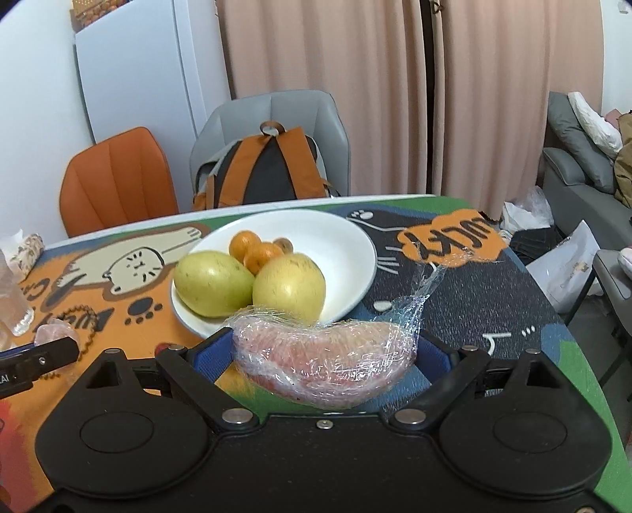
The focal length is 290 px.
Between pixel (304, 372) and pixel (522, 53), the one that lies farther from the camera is pixel (522, 53).
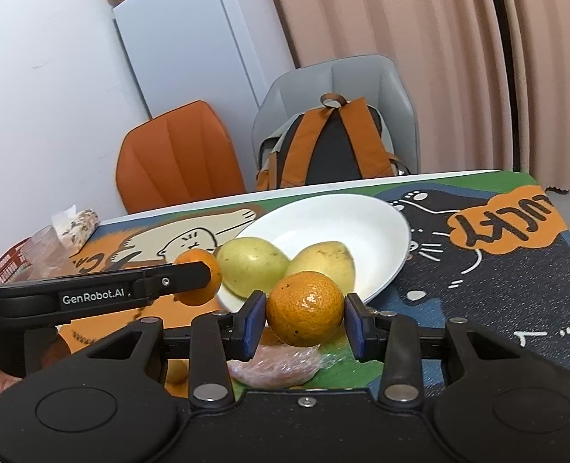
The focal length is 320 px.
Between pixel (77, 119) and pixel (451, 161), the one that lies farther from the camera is pixel (451, 161).
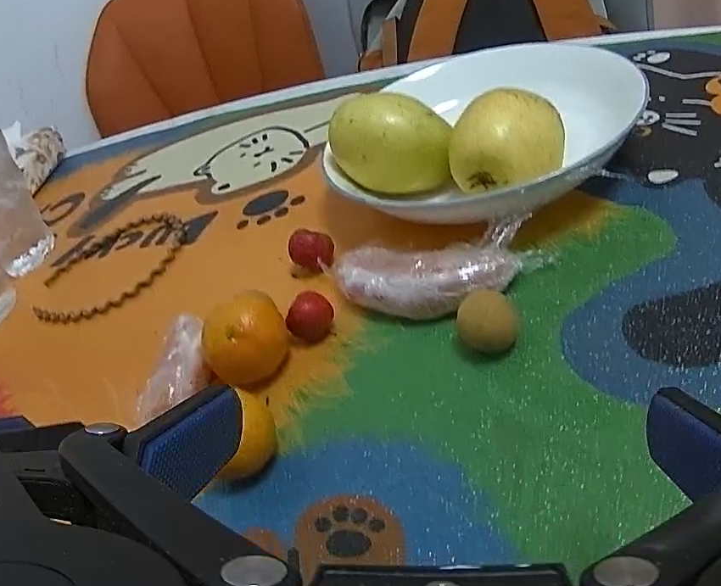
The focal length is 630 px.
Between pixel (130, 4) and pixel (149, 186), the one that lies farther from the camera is pixel (130, 4).
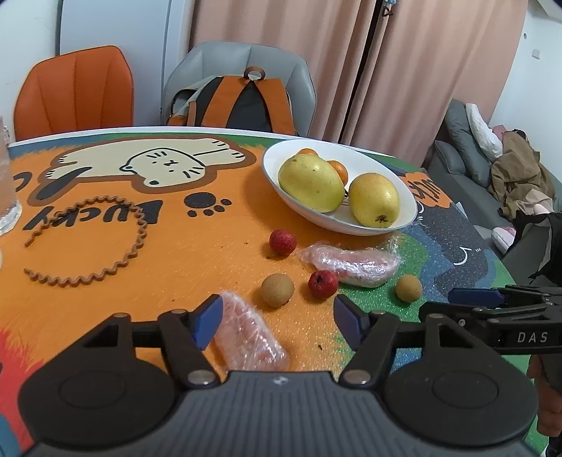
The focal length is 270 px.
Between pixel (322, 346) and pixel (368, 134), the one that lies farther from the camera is pixel (368, 134).
